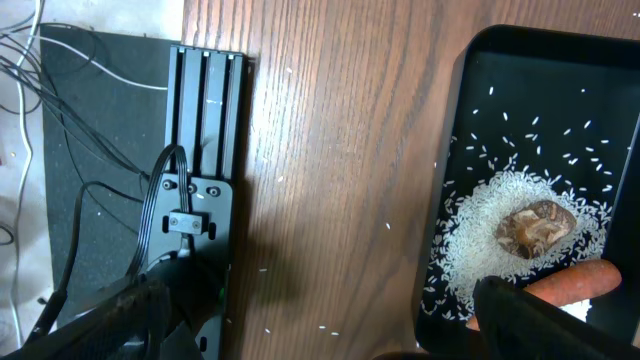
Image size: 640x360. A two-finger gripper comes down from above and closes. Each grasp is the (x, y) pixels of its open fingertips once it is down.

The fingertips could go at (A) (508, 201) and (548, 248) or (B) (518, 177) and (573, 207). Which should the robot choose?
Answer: A

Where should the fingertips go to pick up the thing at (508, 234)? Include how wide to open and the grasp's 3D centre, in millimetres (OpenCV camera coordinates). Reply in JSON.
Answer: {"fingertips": [[497, 201], [559, 247]], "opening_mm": 75, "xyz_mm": [185, 39, 290]}

